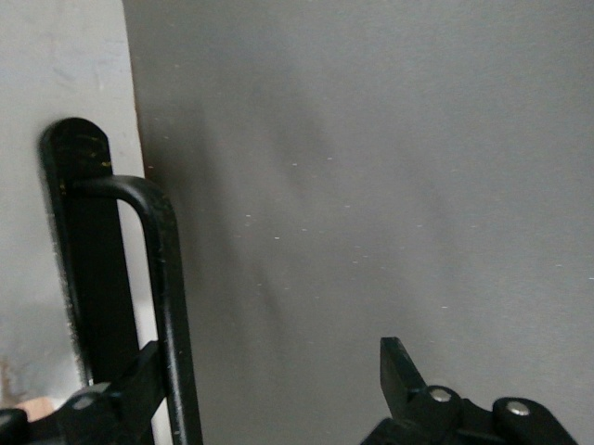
The point at (433, 130) lies at roughly 0.246 m from the camera.
From the lens, the point at (340, 95) is about 0.253 m away.
In camera coordinates, the point at (329, 308) has a depth of 0.292 m.
